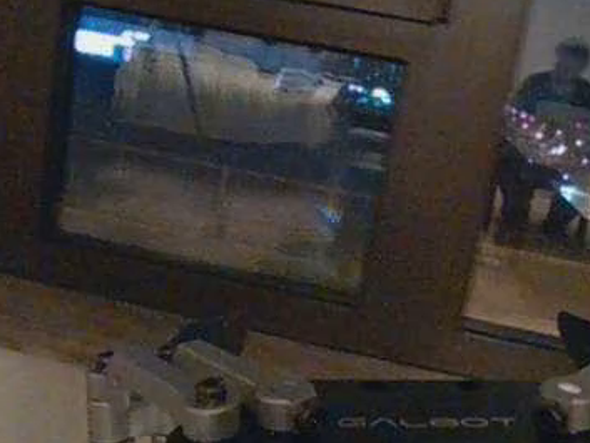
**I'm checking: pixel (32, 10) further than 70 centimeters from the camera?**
yes

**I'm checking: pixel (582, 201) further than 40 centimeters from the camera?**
yes

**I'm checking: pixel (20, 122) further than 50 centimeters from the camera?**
yes

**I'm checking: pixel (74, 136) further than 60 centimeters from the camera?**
yes

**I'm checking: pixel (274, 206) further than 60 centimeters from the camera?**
yes

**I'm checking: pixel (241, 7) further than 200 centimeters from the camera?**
no

